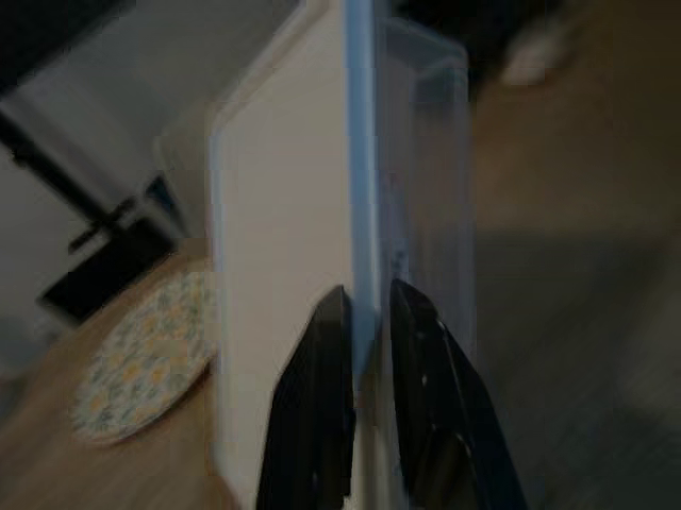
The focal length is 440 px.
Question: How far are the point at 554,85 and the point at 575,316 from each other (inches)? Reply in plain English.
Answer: 10.4 in or so.

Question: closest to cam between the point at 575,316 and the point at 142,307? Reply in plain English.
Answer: The point at 575,316 is nearer the lens.

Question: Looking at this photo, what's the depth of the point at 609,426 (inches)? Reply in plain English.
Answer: Looks like 6.8 in.

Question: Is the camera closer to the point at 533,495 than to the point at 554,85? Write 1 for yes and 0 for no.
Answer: 1

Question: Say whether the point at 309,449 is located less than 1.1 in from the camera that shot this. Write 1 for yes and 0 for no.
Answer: 0

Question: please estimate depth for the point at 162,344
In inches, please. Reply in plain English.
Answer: Around 16.2 in.

